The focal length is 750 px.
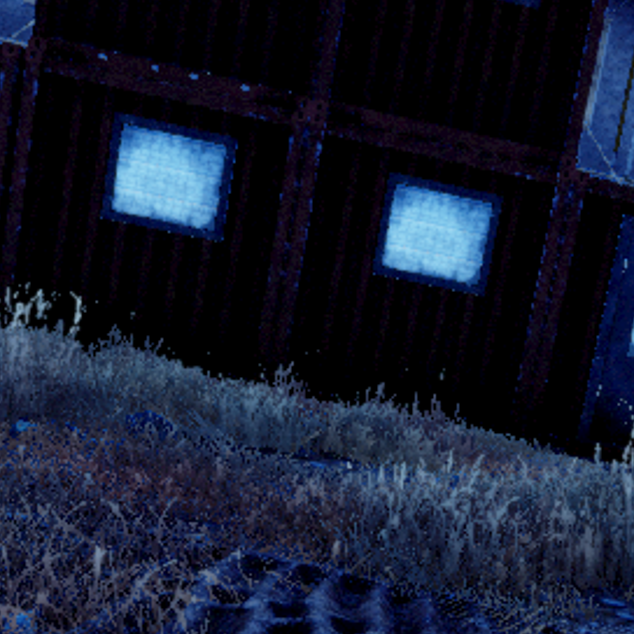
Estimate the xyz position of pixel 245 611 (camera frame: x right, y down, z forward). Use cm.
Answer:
(-15, 65, 163)

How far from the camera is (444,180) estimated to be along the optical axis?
7.17 metres

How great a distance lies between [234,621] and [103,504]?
2.65 ft

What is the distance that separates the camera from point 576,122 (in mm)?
6944

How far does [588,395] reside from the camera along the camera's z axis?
22.4 feet

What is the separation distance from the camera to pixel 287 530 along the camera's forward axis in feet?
7.80

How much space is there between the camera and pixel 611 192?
691cm

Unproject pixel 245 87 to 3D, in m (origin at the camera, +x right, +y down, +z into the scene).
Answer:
(-0.53, -1.97, 7.47)

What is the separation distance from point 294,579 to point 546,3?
21.8ft

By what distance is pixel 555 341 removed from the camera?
694 centimetres

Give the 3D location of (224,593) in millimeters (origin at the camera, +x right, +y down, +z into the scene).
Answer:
(-209, 652, 1750)

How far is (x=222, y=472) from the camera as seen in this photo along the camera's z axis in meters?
3.04

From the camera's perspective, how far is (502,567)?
2125mm

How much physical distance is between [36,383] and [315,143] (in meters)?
4.09

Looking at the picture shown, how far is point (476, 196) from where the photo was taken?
23.3 feet

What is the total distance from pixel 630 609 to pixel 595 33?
619 cm
